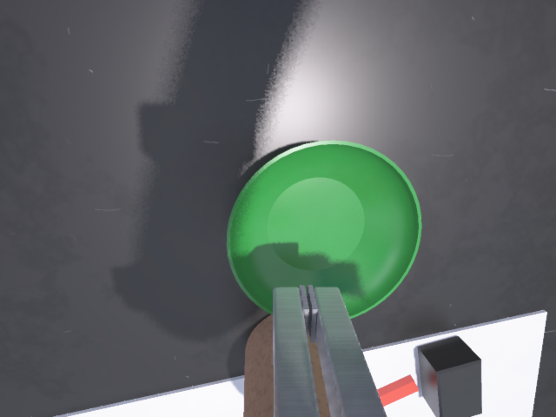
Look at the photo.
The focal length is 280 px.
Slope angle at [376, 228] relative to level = 34 deg
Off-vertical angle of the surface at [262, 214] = 58 deg
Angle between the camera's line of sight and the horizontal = 72 deg
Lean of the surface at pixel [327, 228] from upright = 90 deg
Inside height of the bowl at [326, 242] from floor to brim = 2.2 centimeters
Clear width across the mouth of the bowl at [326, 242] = 9.7 centimeters
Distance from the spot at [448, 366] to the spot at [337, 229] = 11.5 centimeters
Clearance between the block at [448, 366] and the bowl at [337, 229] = 6.9 centimeters
